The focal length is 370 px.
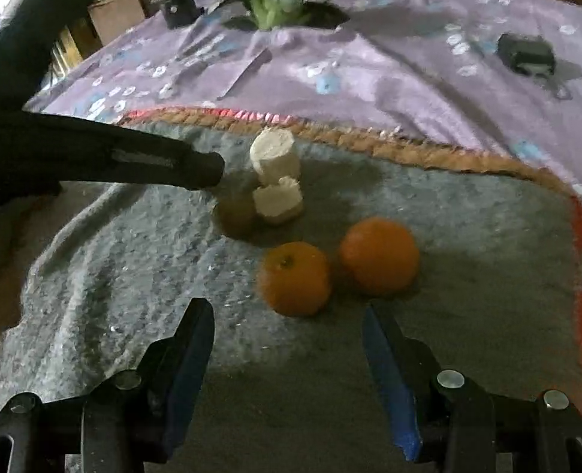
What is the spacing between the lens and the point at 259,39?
37.5cm

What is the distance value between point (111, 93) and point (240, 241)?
33.0cm

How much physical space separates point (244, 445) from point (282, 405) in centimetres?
2.4

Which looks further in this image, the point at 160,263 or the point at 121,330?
the point at 160,263

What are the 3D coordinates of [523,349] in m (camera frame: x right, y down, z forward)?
(0.100, 0.050, 0.131)

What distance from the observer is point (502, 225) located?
0.558ft

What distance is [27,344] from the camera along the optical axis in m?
0.177

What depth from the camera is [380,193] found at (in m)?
0.202

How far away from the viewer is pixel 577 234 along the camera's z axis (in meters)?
0.147

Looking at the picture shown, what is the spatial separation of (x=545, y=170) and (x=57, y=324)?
30.1 centimetres

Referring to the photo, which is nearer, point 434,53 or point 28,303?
point 28,303

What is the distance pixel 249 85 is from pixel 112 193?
159mm

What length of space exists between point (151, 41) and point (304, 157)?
17.16 inches

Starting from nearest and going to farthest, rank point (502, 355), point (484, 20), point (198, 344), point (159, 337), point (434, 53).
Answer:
point (198, 344), point (502, 355), point (159, 337), point (434, 53), point (484, 20)

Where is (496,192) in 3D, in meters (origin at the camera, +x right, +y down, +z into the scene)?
(0.113, -0.023, 0.180)

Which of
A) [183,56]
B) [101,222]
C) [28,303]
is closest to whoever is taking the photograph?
[28,303]

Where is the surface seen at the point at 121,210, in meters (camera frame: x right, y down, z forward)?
(-0.117, -0.017, 0.238)

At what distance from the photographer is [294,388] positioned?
146 millimetres

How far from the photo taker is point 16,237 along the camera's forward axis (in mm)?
241

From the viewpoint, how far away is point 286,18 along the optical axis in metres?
0.366

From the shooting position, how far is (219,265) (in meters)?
0.194

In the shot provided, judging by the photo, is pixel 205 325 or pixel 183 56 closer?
pixel 205 325

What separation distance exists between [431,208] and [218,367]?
134 mm
